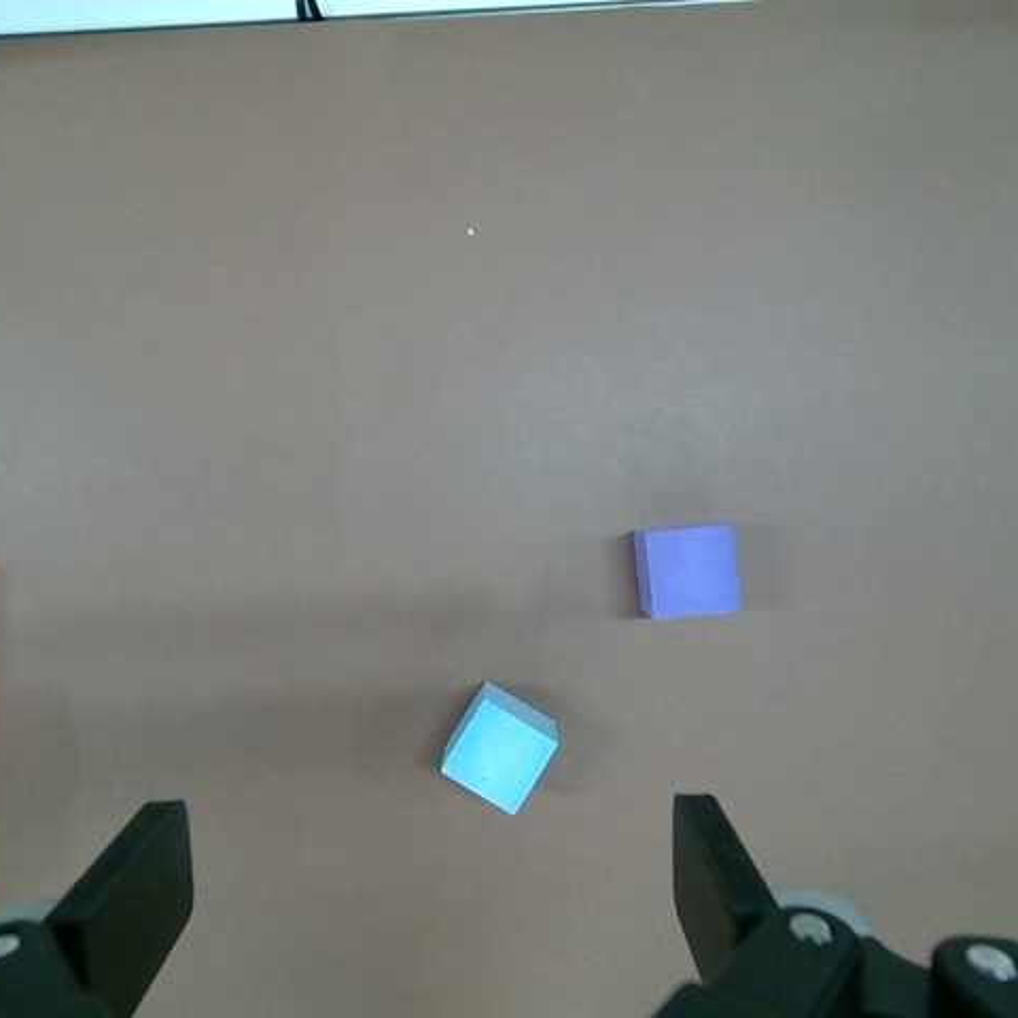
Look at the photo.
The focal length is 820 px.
Please work out how wide the blue block at pixel 686,563 is. Use centimetres. -> About 6.5 centimetres.
Tell me the distance from the camera to the blue block at pixel 686,563. Use centimetres. -> About 55.2 centimetres.
